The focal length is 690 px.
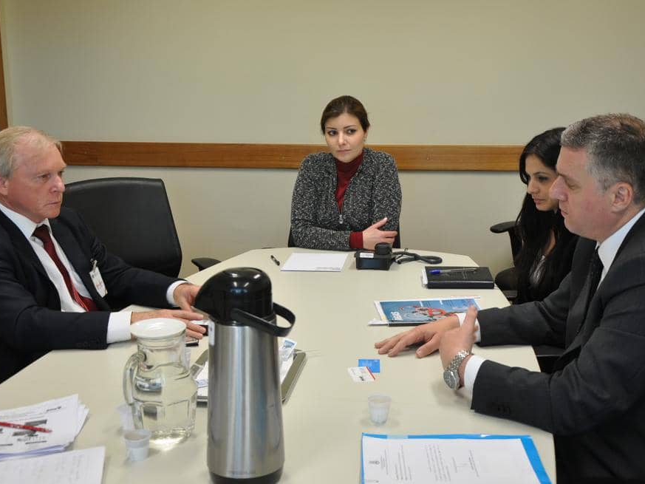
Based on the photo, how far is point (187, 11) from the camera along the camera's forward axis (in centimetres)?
417

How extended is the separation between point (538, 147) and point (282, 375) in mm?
1422

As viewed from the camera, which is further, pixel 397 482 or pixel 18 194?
pixel 18 194

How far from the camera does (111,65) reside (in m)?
4.32

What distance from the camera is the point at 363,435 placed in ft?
4.42

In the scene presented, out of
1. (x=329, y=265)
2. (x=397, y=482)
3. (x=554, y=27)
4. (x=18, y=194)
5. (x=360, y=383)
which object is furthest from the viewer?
(x=554, y=27)

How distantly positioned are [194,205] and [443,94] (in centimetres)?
171

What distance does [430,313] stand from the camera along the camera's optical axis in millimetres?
2126

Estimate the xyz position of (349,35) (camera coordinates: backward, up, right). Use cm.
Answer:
(-407, 123, 16)

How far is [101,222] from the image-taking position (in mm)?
3087

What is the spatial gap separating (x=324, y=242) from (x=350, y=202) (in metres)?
0.33

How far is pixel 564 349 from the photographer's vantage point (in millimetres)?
2002

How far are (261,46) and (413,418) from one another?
10.4 ft

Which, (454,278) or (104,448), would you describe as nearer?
(104,448)

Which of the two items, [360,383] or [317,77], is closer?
[360,383]

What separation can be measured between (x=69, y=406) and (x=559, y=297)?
4.47ft

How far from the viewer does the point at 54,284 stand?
215 cm

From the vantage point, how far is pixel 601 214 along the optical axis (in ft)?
5.17

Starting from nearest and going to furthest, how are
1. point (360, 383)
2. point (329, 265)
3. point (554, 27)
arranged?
point (360, 383)
point (329, 265)
point (554, 27)

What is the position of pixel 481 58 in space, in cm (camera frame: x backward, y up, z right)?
(-399, 107, 93)

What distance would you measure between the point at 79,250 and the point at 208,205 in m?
2.07

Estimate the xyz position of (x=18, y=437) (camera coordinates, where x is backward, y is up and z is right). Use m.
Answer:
(-1.33, -0.38, -0.59)

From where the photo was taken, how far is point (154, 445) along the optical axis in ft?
4.36
